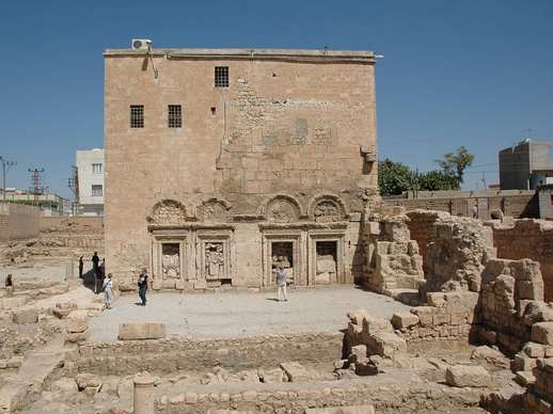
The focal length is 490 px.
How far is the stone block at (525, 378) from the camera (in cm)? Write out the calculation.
Opposite edges: (514, 379), (535, 379)
Real size: about 36.7 cm
Apparent size = 535 - 514 = 21 px
Distance = focal length * real size / apparent size = 490 * 36.7 / 21 = 856.3 cm
